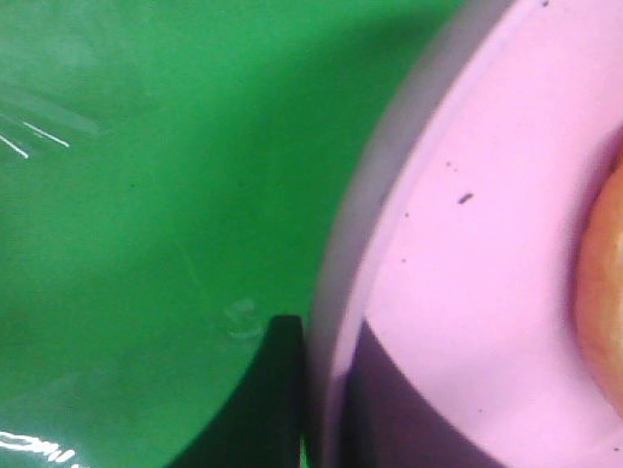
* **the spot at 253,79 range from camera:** 21.8 cm
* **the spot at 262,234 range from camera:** 24.2 cm
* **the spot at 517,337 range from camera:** 14.1 cm
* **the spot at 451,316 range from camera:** 12.9 cm
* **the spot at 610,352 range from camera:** 14.1 cm
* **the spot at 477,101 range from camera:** 11.2 cm
